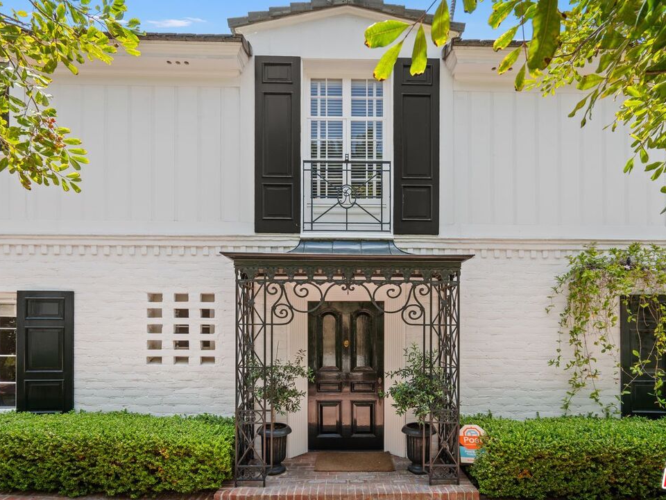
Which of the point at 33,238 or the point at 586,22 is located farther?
the point at 33,238

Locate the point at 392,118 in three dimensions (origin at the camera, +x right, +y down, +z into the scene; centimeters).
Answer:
(85, -187, 671)

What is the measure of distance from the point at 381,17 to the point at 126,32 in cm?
358

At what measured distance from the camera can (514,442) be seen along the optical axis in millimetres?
5424

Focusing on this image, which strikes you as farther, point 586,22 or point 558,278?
point 558,278

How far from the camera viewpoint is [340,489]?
5.43 m

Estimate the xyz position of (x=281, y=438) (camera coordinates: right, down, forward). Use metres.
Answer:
(-0.65, 2.38, 5.98)

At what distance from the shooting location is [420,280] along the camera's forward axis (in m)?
6.26

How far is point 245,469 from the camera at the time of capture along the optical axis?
18.5ft

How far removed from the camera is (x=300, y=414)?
6.61 m

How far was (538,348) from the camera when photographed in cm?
651

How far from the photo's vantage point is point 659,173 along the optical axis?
4250 millimetres

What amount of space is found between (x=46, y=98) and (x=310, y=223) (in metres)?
3.38

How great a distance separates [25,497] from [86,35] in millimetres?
5097

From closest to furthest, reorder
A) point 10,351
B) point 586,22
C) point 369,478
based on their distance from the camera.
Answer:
point 586,22, point 369,478, point 10,351

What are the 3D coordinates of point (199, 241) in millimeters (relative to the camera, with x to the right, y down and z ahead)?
(-1845, -120, 6589)

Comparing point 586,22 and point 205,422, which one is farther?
point 205,422

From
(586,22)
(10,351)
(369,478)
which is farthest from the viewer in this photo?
(10,351)

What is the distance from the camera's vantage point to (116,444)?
5.44 metres

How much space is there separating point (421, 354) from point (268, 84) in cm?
427

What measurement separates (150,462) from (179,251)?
2668mm

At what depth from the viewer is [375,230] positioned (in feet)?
21.9

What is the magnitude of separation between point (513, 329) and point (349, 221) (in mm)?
2747
